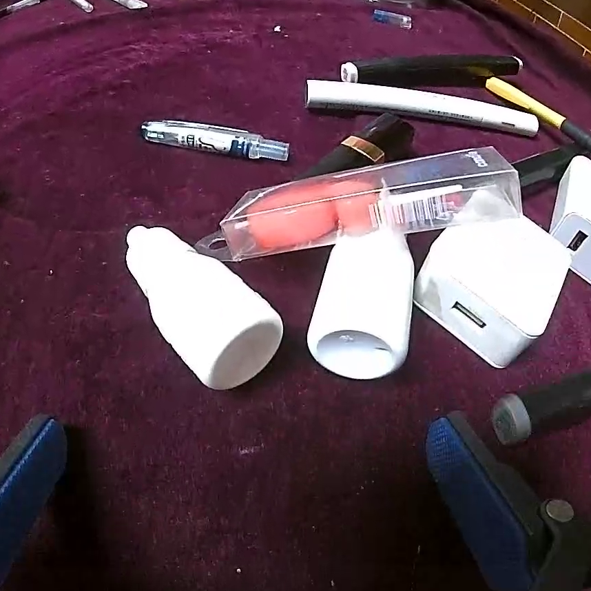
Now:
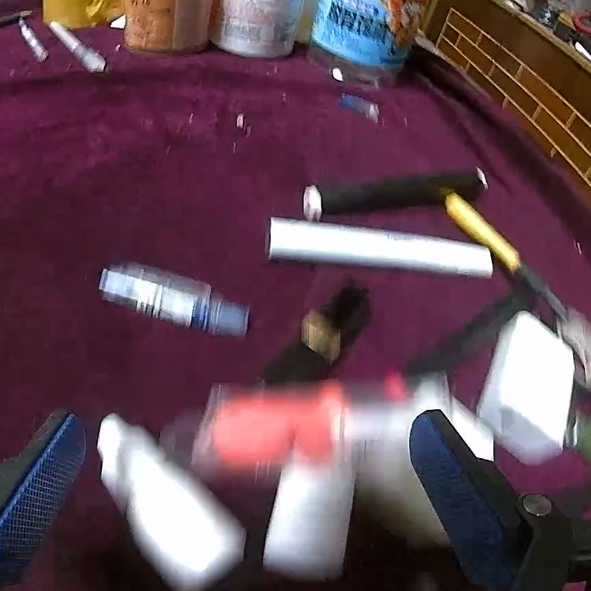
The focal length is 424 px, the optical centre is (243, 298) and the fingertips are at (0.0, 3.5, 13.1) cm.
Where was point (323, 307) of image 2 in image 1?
[364, 133]
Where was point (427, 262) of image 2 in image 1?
[470, 115]
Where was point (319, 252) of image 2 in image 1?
[358, 101]
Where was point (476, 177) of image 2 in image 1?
[514, 60]
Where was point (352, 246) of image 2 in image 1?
[390, 98]
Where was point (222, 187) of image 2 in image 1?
[260, 74]
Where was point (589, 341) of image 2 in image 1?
out of view
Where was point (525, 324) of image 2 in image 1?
[583, 163]
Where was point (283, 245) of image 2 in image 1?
[321, 95]
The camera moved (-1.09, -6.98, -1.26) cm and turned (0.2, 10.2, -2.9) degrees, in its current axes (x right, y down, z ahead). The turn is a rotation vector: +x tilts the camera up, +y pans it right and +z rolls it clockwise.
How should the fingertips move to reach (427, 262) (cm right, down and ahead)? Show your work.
Match in image 1: (470, 115)
Lens distortion: too large to triangulate
Depth ≈ 21.9 cm
Right of the camera ≈ 10.2 cm
Down from the camera ≈ -2.0 cm
From the fingertips = (right, down, depth) - fingertips = (10.2, -2.0, 21.9) - (0.0, 3.5, 13.1) = (10.2, -5.5, 8.8) cm
If I closed now, would that point be between the fingertips? no
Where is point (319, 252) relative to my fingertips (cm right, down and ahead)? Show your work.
Match in image 1: (358, 101)
Lens distortion: too large to triangulate
Depth ≈ 20.9 cm
Right of the camera = (x - centre x) * depth / focal length = (319 - 243) * 20.9 / 424 = 3.7 cm
Down from the camera = (y - centre y) * depth / focal length = (252 - 298) * 20.9 / 424 = -2.3 cm
From the fingertips = (right, down, depth) - fingertips = (3.7, -2.3, 20.9) - (0.0, 3.5, 13.1) = (3.7, -5.8, 7.8) cm
If I closed now, would that point be between the fingertips? no
